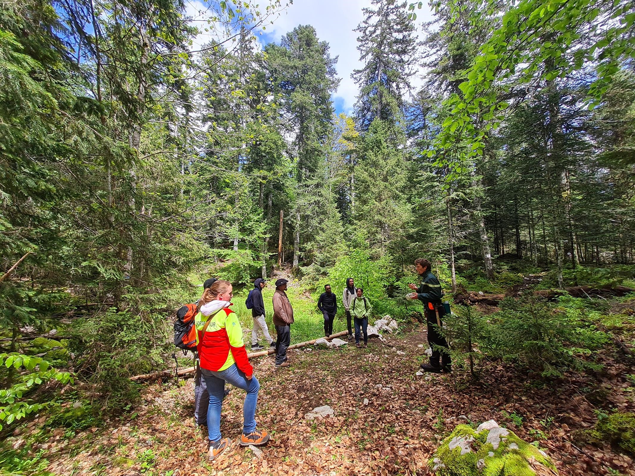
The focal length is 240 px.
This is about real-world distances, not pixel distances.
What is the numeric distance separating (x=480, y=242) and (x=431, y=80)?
1223 cm

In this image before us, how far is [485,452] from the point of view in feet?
7.36

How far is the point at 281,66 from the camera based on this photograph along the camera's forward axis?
21.2m

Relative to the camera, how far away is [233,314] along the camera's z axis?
314 centimetres

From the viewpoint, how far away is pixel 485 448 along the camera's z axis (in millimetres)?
2275

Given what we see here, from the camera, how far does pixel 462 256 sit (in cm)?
2367

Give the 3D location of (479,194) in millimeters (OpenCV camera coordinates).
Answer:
(9017, -2424, 13078)

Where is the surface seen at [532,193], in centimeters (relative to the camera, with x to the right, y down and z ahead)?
(1344, -279, 1473)

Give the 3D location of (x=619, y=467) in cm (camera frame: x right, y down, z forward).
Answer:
(268, 204, 209)

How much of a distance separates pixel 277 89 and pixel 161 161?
62.3 ft

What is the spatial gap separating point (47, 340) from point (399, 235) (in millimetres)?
13709

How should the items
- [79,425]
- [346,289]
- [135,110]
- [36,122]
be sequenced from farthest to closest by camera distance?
1. [346,289]
2. [135,110]
3. [79,425]
4. [36,122]

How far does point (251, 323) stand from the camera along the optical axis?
10500mm

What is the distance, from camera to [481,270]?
53.7 ft

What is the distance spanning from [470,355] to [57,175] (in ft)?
23.4

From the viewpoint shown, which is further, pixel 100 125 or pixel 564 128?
pixel 564 128

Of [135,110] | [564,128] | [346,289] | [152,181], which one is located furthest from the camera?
[564,128]

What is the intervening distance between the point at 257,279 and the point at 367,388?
3.95m

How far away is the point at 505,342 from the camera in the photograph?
12.2 ft

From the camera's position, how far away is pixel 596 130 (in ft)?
34.2

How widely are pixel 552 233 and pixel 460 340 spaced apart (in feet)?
46.3

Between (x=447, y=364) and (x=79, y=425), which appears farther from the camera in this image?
(x=447, y=364)

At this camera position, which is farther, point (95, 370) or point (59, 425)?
point (95, 370)
